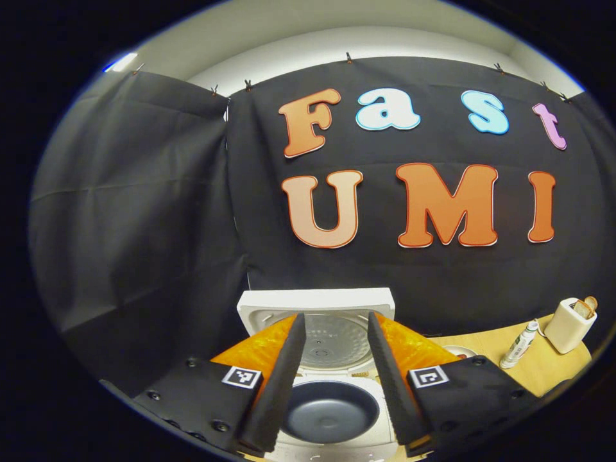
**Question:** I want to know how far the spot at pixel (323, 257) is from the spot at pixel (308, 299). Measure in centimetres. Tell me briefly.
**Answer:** Around 53.2cm, point to point.

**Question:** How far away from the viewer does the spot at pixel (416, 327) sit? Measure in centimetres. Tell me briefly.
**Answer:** Close to 58.7cm.

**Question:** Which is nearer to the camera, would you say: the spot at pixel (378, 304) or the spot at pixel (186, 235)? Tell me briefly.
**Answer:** The nearer one is the spot at pixel (378, 304).

